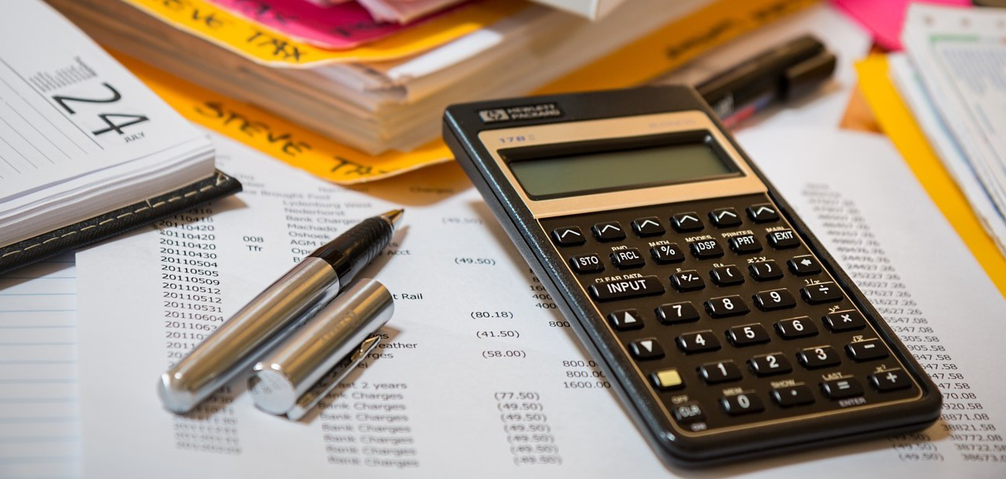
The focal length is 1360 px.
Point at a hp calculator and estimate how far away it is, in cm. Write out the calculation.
Location: (689, 276)
Endpoints: (476, 103), (894, 433)
Size in pixels = √((894 − 476)² + (433 − 103)²) = 533 px
Real size ≈ 16.4 cm
Depth = focal length × real size / size in pixels = 1360 × 16.4 / 533 = 41.8 cm
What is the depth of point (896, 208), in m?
0.512
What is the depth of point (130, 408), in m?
0.376
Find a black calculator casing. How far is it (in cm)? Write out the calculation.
Location: (616, 343)
Endpoints: (451, 106), (853, 440)
Size in pixels = √((853 − 451)² + (440 − 106)²) = 523 px
Real size ≈ 15.5 cm
Depth = focal length × real size / size in pixels = 1360 × 15.5 / 523 = 40.3 cm
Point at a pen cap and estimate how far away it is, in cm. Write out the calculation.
Location: (320, 345)
Endpoints: (255, 402), (386, 288)
Size in pixels = √((386 − 255)² + (402 − 288)²) = 174 px
Real size ≈ 5.0 cm
Depth = focal length × real size / size in pixels = 1360 × 5.0 / 174 = 39.1 cm
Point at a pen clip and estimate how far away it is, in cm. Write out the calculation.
Location: (332, 379)
Endpoints: (289, 418), (379, 335)
Size in pixels = √((379 − 289)² + (418 − 335)²) = 122 px
Real size ≈ 3.5 cm
Depth = focal length × real size / size in pixels = 1360 × 3.5 / 122 = 39.0 cm
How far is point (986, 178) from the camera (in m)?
0.512
